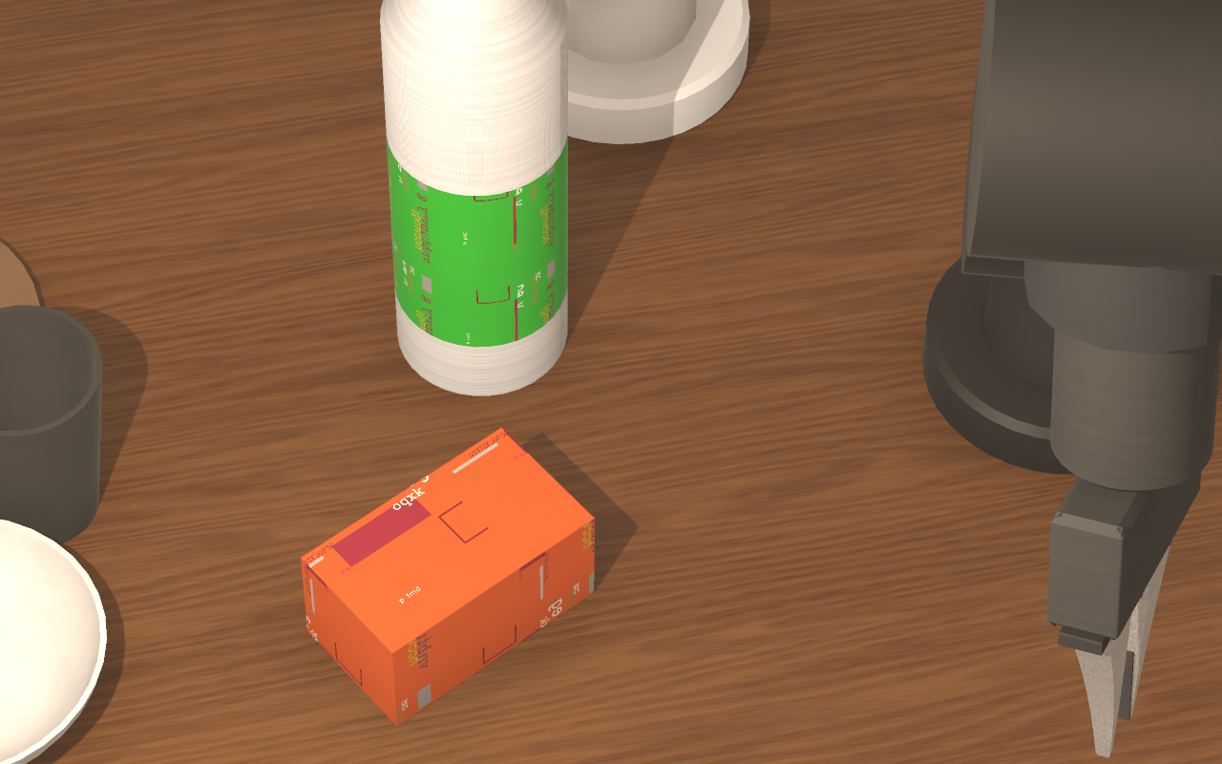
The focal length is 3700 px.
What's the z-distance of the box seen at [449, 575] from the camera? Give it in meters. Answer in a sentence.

The camera is separated from the box seen at [449, 575] by 1.74 m.

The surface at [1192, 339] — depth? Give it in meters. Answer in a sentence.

The surface at [1192, 339] has a depth from the camera of 1.26 m.

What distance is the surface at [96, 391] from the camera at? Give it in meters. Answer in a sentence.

In camera coordinates, the surface at [96, 391] has a depth of 1.75 m.

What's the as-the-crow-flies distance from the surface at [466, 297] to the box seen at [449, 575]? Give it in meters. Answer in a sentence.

The vector from the surface at [466, 297] to the box seen at [449, 575] has a length of 0.16 m.

